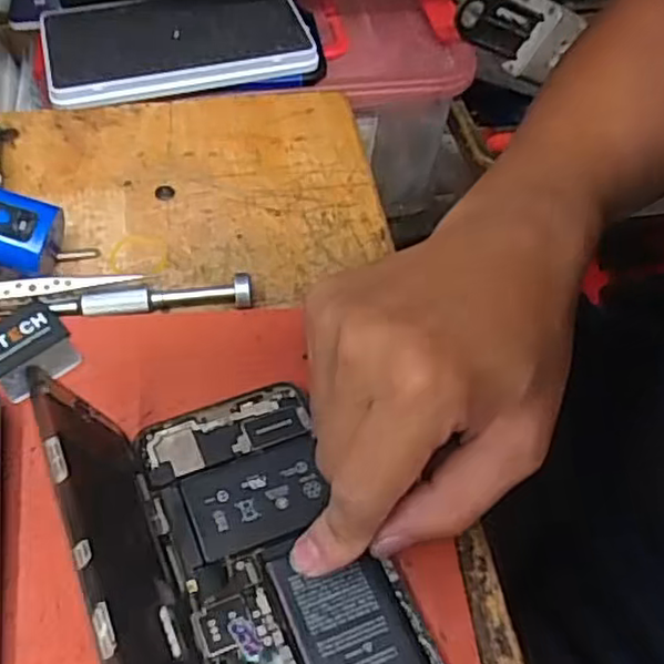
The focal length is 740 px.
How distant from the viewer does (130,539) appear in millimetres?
278

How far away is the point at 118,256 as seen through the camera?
14.61 inches

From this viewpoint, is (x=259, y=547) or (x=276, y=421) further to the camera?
(x=276, y=421)

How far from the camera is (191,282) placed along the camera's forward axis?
367 mm

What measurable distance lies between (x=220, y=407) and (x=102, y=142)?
7.87 inches

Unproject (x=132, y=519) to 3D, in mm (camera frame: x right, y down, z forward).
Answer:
(-78, 73, 283)

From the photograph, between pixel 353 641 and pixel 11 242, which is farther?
pixel 11 242

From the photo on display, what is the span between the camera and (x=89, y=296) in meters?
0.340

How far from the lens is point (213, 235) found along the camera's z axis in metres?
0.386

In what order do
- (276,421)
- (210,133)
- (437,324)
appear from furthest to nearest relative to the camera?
(210,133) → (276,421) → (437,324)

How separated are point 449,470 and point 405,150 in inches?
14.23

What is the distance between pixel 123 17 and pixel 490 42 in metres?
0.270

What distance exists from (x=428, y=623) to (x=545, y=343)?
0.356 feet

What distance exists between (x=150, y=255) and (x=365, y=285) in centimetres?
15.0

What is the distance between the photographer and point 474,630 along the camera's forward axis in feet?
0.902

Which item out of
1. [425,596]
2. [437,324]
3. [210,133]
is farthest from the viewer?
[210,133]

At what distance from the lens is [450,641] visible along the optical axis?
0.886ft

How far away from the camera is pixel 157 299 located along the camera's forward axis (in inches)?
13.70

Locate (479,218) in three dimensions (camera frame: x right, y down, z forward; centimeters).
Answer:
(5.6, -4.4, 29.0)

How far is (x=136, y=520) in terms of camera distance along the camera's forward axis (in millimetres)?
284

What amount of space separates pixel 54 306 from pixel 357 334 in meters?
0.171

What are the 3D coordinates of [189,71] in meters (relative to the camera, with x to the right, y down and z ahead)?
(-0.095, -0.171, 0.473)

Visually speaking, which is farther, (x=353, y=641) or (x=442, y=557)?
(x=442, y=557)
